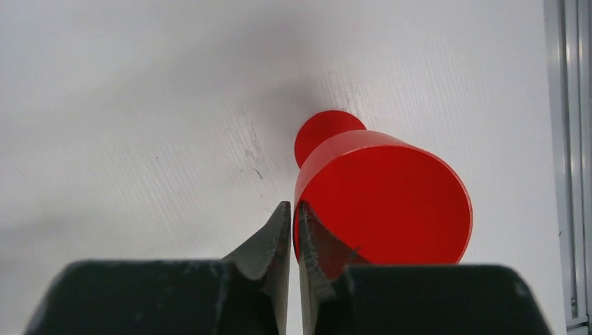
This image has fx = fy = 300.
- 3D distance between pixel [417, 236] and pixel [555, 287] (centimeters): 34.0
- pixel [214, 253] depth value (centimeters): 32.6
- pixel [493, 65] distance from viewpoint (centimeters): 28.1
- pixel [214, 253] to pixel [526, 238] straight line (centimeters): 34.7
- camera range to pixel [526, 238] (centimeters): 33.4
- pixel [417, 236] distance from viewpoint (centimeters): 14.8
